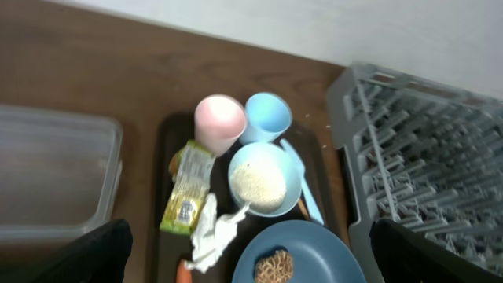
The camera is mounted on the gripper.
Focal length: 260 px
Centering the tool tip on the yellow-green wrapper near 187,196 calls for a sideways translation of 9.2 cm left.
The approach depth from the fingertips to the yellow-green wrapper near 187,196 is about 21.5 cm.
